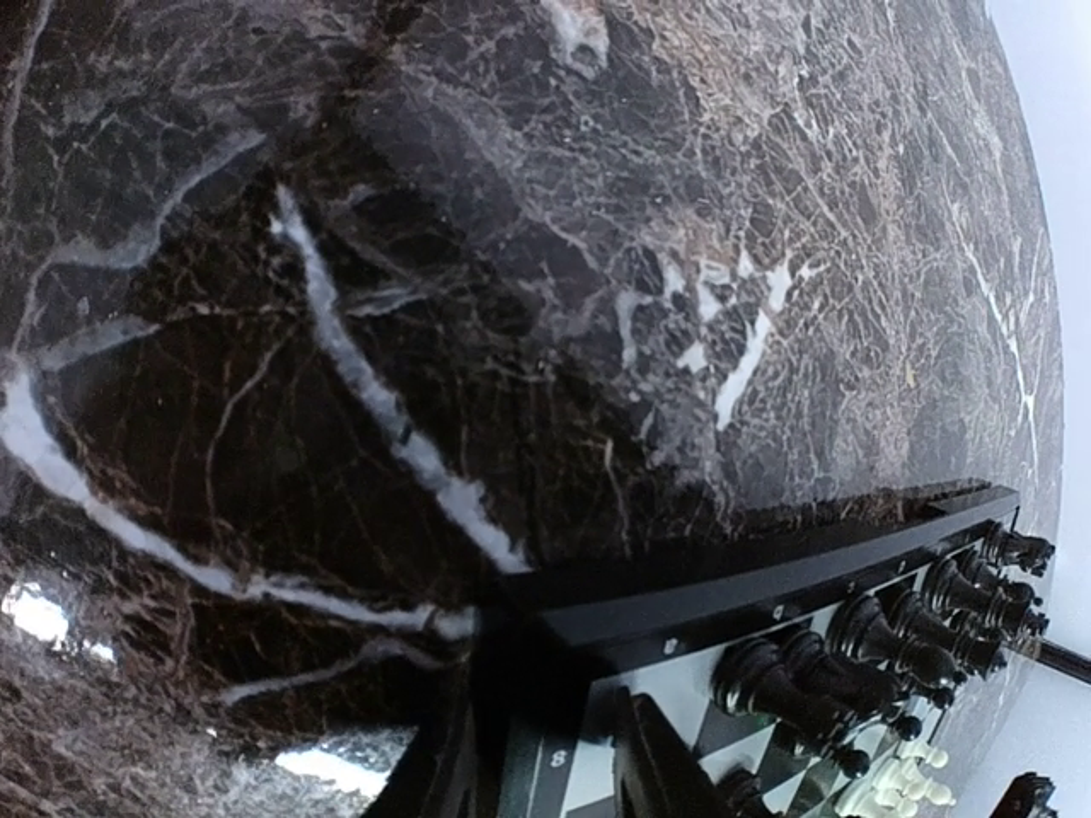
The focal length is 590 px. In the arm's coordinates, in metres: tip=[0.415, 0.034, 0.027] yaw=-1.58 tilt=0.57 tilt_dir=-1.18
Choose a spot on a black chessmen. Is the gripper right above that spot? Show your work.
Black chessmen: pixel (861, 634)
Where the gripper would land: (544, 721)
Gap right in the image: about 0.081 m
Gap up in the image: about -0.007 m (measured parallel to the ground, though from here the point appears above the landing spot)
Image right, in the arm's axes = (cos(yaw), sin(yaw)) = (cos(-1.58), sin(-1.58)) = (-0.009, -1.000)
Image up, in the arm's axes = (-sin(yaw), cos(yaw)) = (1.000, -0.009)
Move = gap right * image right + gap up * image up = 0.081 * (-0.009, -1.000) + (-0.007) * (1.000, -0.009) = (-0.008, -0.081) m
Goal = tip + move = (0.415, 0.034) + (-0.008, -0.081) = (0.407, -0.047) m
Length of the move = sqrt((-0.008)^2 + (-0.081)^2) = 0.081 m
Lined up (within 0.02 m)? 0.081 >= 0.02, so no
